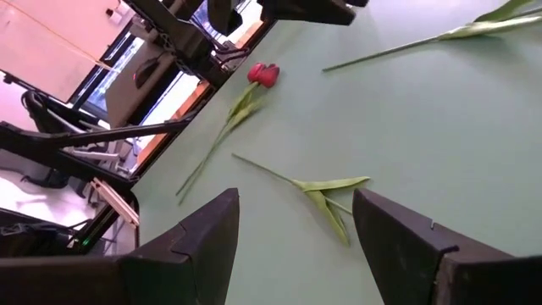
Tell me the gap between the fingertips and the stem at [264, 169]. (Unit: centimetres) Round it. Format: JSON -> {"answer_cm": 33}
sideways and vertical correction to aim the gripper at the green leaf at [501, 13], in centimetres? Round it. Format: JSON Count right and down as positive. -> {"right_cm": 24, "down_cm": -9}
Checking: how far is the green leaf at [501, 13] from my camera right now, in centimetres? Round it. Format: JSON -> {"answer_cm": 31}
